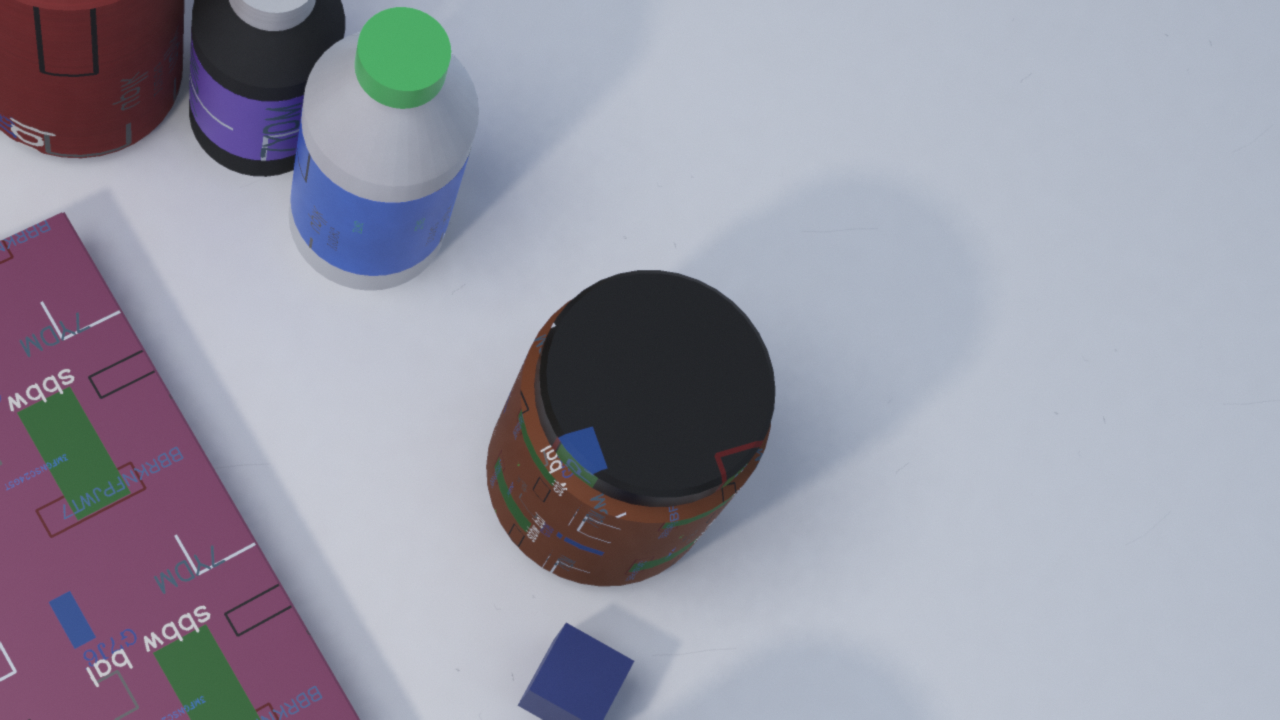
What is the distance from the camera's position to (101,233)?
2.752 feet

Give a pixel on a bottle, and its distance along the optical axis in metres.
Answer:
(381,151), 0.754 metres

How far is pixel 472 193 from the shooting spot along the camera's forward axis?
873mm

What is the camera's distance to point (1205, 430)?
2.955 feet

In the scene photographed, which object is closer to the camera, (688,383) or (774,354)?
(688,383)

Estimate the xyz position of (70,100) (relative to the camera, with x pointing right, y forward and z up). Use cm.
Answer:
(-19.8, 79.6, 9.0)

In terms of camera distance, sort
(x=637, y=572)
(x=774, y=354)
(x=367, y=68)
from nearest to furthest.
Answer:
(x=367, y=68)
(x=637, y=572)
(x=774, y=354)

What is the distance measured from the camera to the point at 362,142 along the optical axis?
753 mm

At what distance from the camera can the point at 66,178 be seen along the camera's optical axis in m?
0.843

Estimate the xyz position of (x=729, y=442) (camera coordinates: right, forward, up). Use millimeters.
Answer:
(29, 740, -27)

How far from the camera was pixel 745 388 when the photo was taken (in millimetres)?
747

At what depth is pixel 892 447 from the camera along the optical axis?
0.872m

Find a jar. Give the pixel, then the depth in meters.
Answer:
[630, 427], 0.735 meters

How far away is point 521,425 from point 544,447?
14 mm

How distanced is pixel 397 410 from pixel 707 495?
0.483ft

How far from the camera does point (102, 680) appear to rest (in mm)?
756

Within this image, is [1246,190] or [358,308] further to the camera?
[1246,190]

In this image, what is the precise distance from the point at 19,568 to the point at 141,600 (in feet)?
0.136

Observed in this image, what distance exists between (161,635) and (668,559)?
0.177 m
